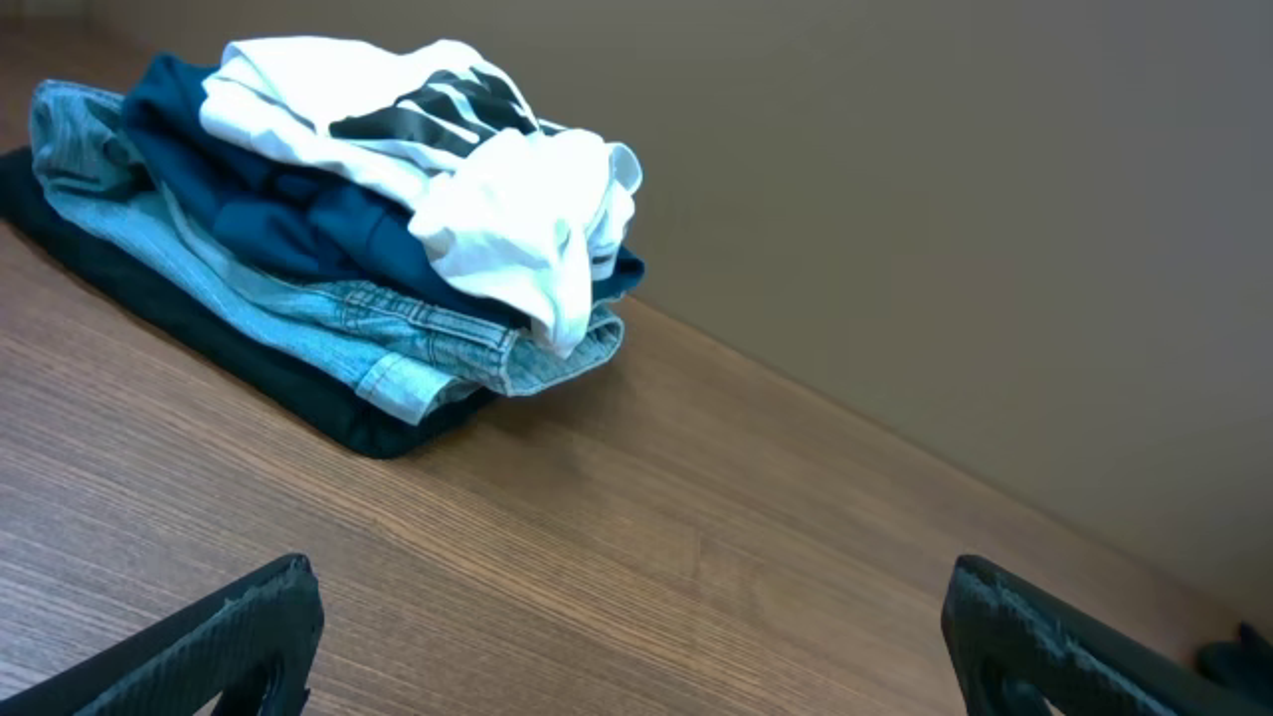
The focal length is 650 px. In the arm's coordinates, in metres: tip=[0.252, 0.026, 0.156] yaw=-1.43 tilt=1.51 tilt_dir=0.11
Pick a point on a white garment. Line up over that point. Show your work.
White garment: pixel (514, 195)
Where the gripper would land: below the image
Gap right in the image ≈ -0.047 m
Gap up in the image ≈ 0.232 m
Image right, in the arm's axes = (cos(yaw), sin(yaw)) = (cos(-1.43), sin(-1.43)) = (0.140, -0.990)
Image up, in the arm's axes = (-sin(yaw), cos(yaw)) = (0.990, 0.140)
Move = gap right · image right + gap up · image up = -0.047 · (0.140, -0.990) + 0.232 · (0.990, 0.140) = (0.223, 0.079) m
Target = tip + move = (0.252, 0.026) + (0.223, 0.079) = (0.475, 0.105) m
Length of the move = √(0.223² + 0.079²) = 0.237 m
Lined up before moving (within 0.02 m)? 0.237 ≥ 0.02, so no
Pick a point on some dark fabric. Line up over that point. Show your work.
Dark fabric: pixel (307, 225)
Where the gripper would land: below the image
Gap right in the image ≈ -0.134 m
Gap up in the image ≈ 0.244 m
Image right, in the arm's axes = (cos(yaw), sin(yaw)) = (cos(-1.43), sin(-1.43)) = (0.140, -0.990)
Image up, in the arm's axes = (-sin(yaw), cos(yaw)) = (0.990, 0.140)
Move = gap right · image right + gap up · image up = -0.134 · (0.140, -0.990) + 0.244 · (0.990, 0.140) = (0.223, 0.167) m
Target = tip + move = (0.252, 0.026) + (0.223, 0.167) = (0.475, 0.193) m
Length of the move = √(0.223² + 0.167²) = 0.279 m
Lined up before moving (within 0.02 m)? 0.279 ≥ 0.02, so no
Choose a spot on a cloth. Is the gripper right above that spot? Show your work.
Cloth: pixel (90, 172)
Where the gripper would land: below the image
Gap right in the image ≈ -0.241 m
Gap up in the image ≈ 0.256 m
Image right, in the arm's axes = (cos(yaw), sin(yaw)) = (cos(-1.43), sin(-1.43)) = (0.140, -0.990)
Image up, in the arm's axes = (-sin(yaw), cos(yaw)) = (0.990, 0.140)
Move = gap right · image right + gap up · image up = -0.241 · (0.140, -0.990) + 0.256 · (0.990, 0.140) = (0.220, 0.274) m
Target = tip + move = (0.252, 0.026) + (0.220, 0.274) = (0.472, 0.300) m
Length of the move = √(0.220² + 0.274²) = 0.351 m
Lined up (within 0.02 m)? 0.351 ≥ 0.02, so no
